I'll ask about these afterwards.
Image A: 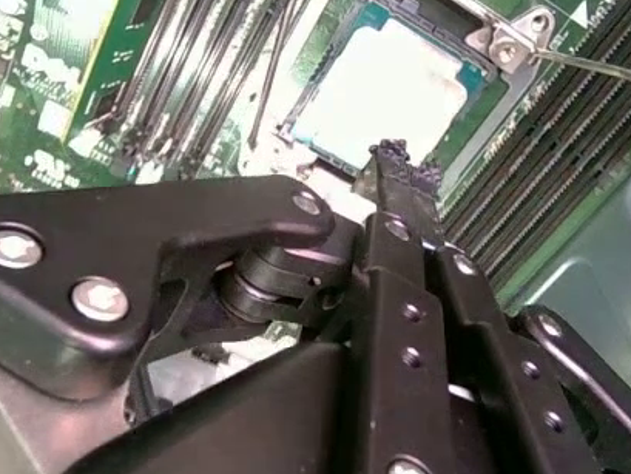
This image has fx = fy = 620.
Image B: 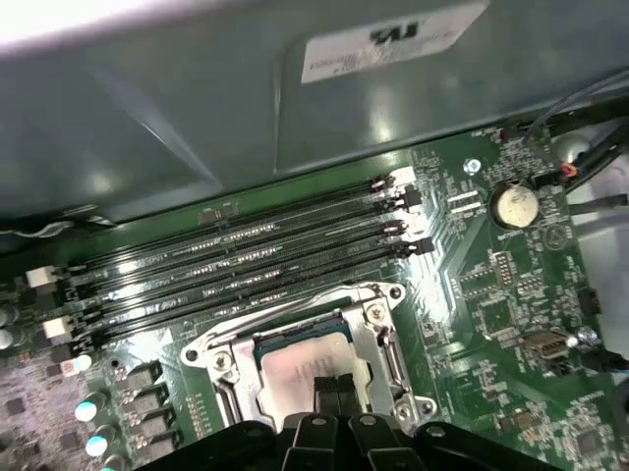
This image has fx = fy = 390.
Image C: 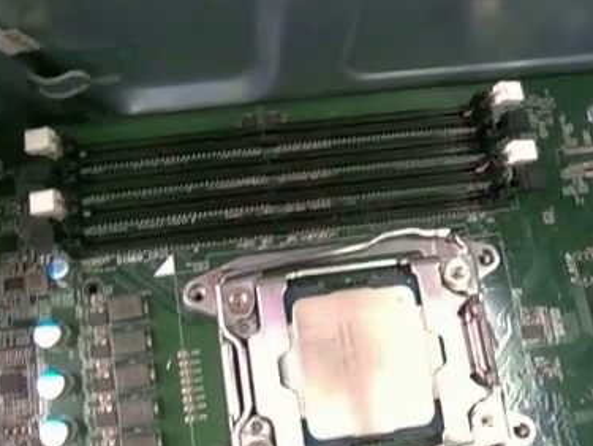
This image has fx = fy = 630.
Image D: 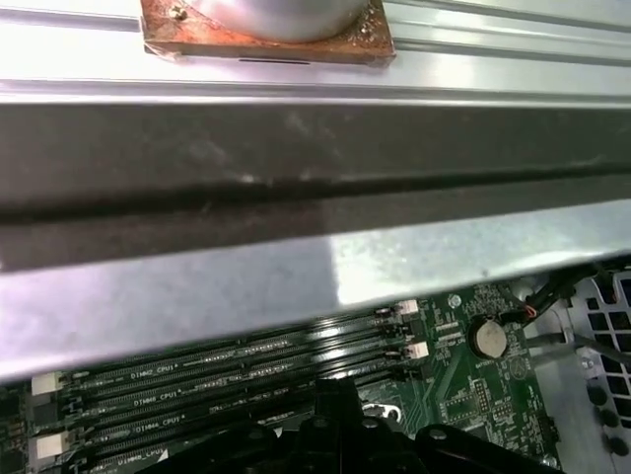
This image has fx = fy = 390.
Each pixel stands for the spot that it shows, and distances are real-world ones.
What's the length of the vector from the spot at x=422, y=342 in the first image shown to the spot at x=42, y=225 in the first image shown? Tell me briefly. About 5.2 cm, straight-line.
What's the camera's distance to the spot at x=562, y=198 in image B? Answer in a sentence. It's roughly 18.9 cm from the lens.
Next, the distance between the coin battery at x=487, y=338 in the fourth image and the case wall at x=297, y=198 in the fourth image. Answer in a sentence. My estimate is 20.8 cm.
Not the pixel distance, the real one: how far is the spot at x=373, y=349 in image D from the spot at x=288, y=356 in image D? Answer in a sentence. I'd say 4.3 cm.
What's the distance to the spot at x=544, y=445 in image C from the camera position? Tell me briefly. Estimated at 19.0 cm.
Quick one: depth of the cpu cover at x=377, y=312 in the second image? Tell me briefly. Somewhere near 17.2 cm.
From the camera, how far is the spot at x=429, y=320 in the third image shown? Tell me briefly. 19.2 cm or so.
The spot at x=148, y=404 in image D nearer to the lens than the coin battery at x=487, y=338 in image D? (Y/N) Y
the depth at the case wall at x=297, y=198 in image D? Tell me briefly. Estimated at 3.3 cm.
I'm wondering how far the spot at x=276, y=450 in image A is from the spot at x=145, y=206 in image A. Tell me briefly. About 4.3 cm.
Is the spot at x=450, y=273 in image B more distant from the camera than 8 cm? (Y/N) Y
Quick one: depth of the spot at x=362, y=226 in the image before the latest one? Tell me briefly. Depth: 20.6 cm.
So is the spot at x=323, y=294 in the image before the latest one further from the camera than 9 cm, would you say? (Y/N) Y
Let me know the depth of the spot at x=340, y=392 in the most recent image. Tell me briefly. Around 13.4 cm.
